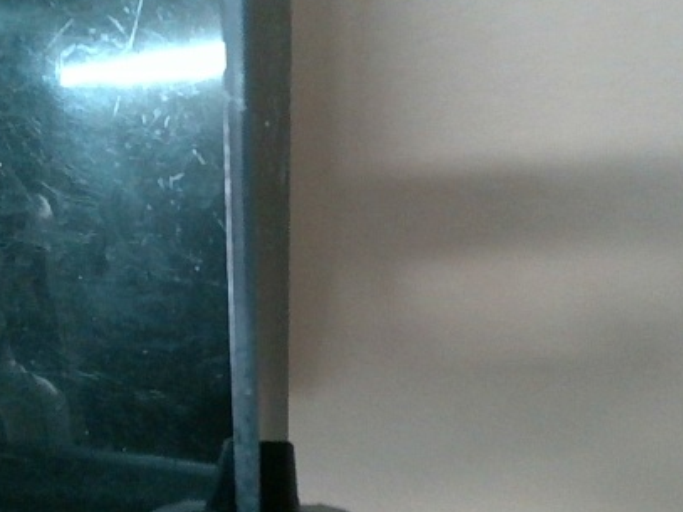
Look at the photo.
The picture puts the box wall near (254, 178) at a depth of 4 in.
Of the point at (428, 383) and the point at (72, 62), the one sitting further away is the point at (428, 383).
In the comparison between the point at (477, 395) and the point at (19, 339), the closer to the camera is the point at (19, 339).
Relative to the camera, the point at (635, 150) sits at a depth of 9 in.
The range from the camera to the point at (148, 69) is 8 in.
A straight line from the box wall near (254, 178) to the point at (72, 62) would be 5 in long.
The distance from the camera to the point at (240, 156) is 4 in.
